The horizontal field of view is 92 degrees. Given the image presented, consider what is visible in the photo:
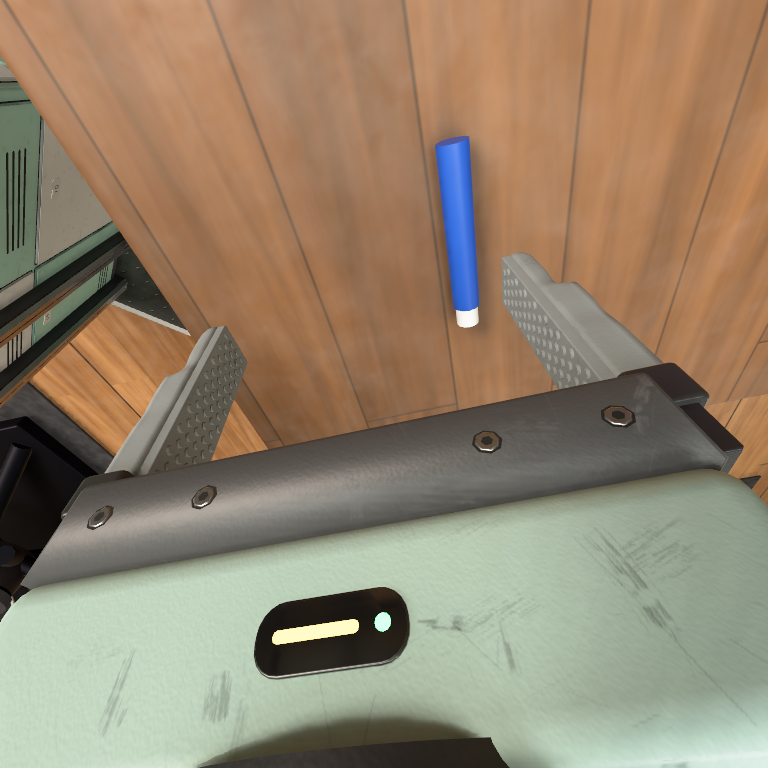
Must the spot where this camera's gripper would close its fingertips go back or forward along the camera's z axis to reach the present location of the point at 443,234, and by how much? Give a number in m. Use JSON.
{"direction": "forward", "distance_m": 0.182}

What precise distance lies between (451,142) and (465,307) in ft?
0.45

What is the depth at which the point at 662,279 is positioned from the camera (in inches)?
14.72

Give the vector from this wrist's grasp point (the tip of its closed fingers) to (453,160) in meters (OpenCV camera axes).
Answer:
(0.060, -0.137, 0.122)

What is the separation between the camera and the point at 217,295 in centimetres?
35.7

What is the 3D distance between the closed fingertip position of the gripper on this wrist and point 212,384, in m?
0.06

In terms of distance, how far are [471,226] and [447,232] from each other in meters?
0.02

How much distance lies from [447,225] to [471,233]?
22 millimetres

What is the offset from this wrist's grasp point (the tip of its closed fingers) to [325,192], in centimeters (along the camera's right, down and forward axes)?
(-4.1, -13.0, 15.4)

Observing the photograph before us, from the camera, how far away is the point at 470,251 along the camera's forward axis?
318 mm

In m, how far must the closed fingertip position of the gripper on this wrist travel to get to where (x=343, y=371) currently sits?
0.28

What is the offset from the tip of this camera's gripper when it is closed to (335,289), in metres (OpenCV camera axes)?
(-0.040, -0.064, 0.210)

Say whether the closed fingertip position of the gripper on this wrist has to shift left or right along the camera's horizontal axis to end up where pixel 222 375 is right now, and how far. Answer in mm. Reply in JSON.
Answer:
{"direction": "left", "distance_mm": 53}

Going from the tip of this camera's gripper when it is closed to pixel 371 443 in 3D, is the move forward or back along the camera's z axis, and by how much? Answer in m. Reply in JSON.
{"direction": "back", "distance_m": 0.084}

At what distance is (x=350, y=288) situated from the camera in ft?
1.18

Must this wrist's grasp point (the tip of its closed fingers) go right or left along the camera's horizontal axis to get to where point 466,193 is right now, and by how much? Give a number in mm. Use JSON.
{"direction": "right", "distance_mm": 73}

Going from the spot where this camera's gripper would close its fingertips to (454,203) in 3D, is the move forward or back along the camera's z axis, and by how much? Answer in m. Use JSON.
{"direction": "forward", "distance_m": 0.142}

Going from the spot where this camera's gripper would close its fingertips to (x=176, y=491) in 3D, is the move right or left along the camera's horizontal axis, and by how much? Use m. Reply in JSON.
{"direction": "left", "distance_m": 0.031}

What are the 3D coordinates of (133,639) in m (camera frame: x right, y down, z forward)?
(-0.033, 0.034, 0.049)

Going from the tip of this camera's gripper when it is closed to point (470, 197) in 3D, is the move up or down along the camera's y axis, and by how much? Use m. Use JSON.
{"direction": "up", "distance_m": 0.120}
